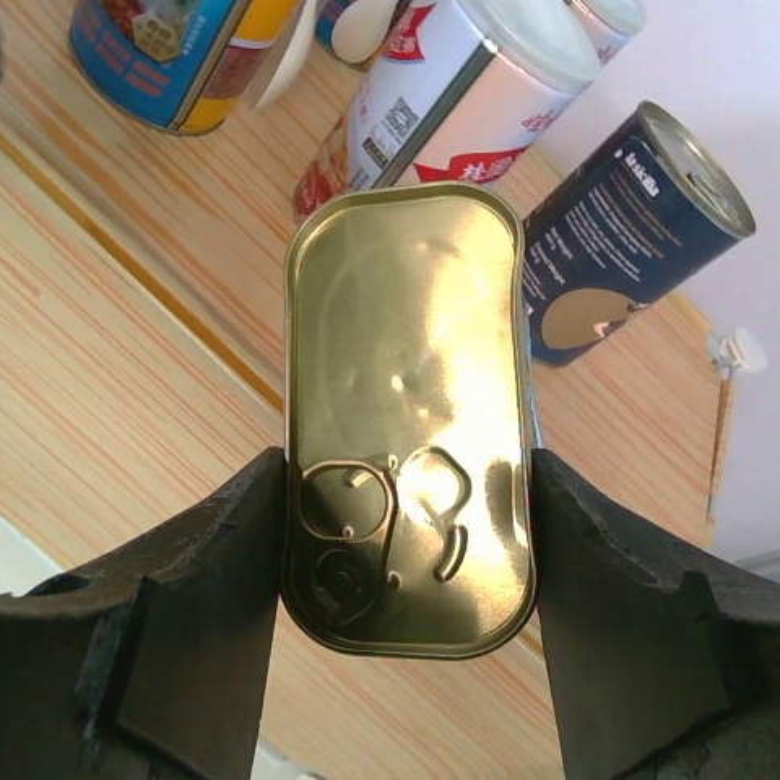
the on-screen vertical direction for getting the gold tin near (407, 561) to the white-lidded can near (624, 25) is up
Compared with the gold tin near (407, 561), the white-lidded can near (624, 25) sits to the right in the photo.
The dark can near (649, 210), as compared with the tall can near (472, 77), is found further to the right in the image.
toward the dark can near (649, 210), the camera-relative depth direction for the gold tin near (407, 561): farther
